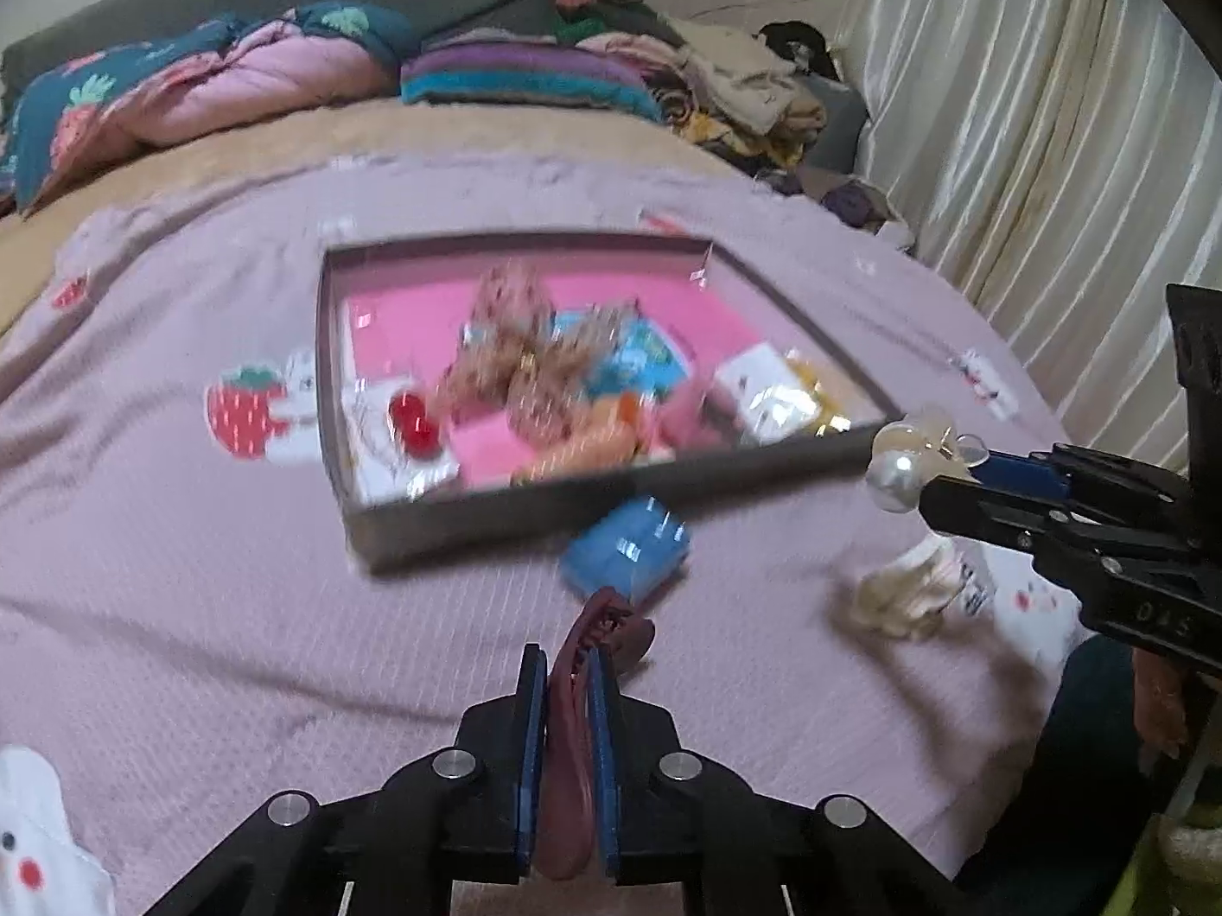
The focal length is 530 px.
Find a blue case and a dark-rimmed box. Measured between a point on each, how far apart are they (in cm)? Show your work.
Blue case: at (626, 556), depth ~ 19.6 cm
Dark-rimmed box: at (566, 495), depth ~ 19.8 cm
Difference across the image ~ 3.2 cm
Depth difference = 19.8 - 19.6 = 0.2 cm
Total distance = sqrt(difference across the image**2 + depth difference**2) = sqrt(3.2**2 + 0.2**2) = 3.2 cm
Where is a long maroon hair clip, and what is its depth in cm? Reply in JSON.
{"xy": [568, 763], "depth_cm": 10.4}
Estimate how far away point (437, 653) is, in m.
0.182
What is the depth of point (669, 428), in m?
0.243
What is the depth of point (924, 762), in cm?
18.4
